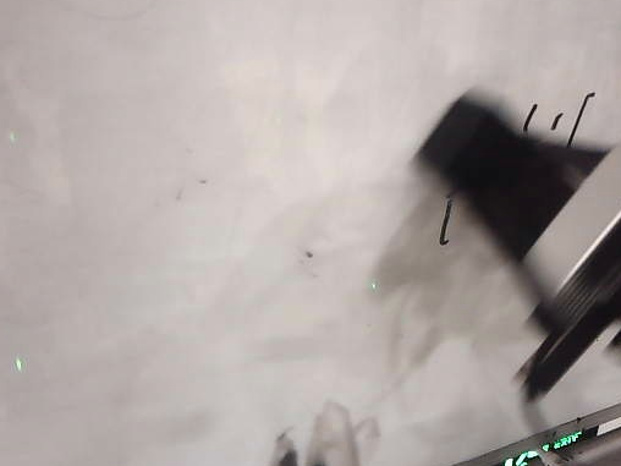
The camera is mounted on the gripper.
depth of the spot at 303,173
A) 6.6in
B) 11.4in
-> B) 11.4in
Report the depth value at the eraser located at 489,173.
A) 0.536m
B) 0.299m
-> B) 0.299m
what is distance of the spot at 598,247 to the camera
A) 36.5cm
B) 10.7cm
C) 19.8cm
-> C) 19.8cm
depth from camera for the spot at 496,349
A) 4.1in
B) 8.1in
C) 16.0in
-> C) 16.0in
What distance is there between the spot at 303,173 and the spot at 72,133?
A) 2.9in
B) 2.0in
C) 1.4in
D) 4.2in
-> D) 4.2in
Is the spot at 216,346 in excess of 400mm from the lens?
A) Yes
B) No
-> B) No
